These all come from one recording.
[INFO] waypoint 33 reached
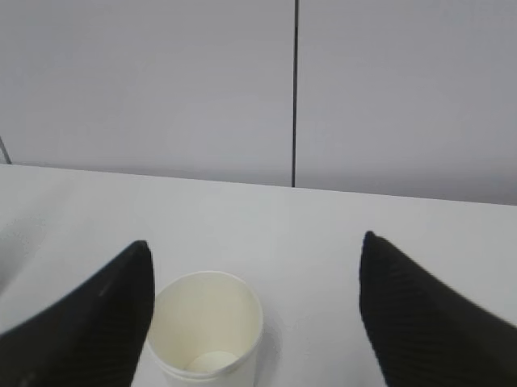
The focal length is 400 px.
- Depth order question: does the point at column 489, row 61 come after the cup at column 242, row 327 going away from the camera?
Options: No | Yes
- Yes
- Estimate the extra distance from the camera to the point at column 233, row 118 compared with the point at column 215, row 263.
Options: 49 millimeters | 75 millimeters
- 75 millimeters
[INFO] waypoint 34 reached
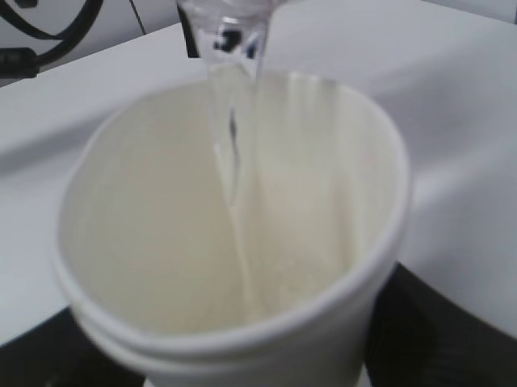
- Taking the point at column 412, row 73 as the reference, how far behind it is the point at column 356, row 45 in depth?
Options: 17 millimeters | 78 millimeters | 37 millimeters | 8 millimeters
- 78 millimeters
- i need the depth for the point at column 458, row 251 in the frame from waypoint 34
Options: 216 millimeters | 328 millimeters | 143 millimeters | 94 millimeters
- 216 millimeters
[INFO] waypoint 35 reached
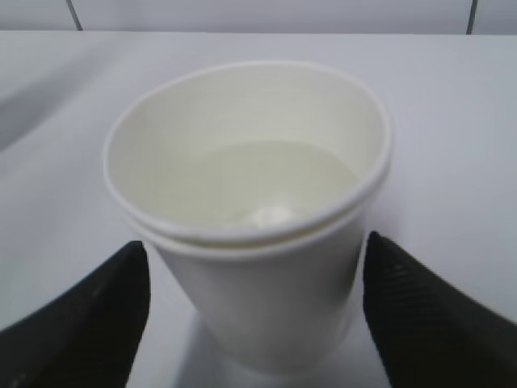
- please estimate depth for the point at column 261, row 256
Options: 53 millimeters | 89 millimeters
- 89 millimeters
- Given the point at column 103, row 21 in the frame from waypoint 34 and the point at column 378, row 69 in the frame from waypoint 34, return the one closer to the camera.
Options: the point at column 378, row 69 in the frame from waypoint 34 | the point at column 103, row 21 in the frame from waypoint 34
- the point at column 378, row 69 in the frame from waypoint 34
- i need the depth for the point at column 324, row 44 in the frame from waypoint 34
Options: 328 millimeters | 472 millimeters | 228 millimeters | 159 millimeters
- 472 millimeters
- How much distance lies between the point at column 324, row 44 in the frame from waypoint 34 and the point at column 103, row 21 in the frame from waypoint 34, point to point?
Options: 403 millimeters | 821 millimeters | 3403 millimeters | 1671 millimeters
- 403 millimeters
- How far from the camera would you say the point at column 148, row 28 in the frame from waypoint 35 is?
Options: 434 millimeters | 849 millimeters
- 434 millimeters
